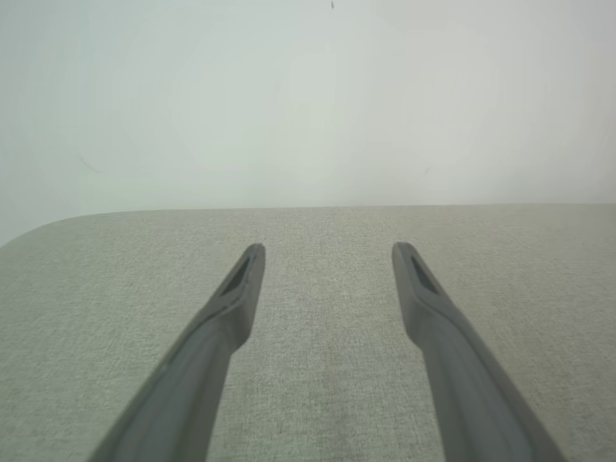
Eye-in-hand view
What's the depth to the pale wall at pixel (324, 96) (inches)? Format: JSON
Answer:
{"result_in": 19.9}
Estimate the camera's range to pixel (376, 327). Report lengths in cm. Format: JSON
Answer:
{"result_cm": 21.6}
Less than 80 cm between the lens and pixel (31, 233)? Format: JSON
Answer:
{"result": true}
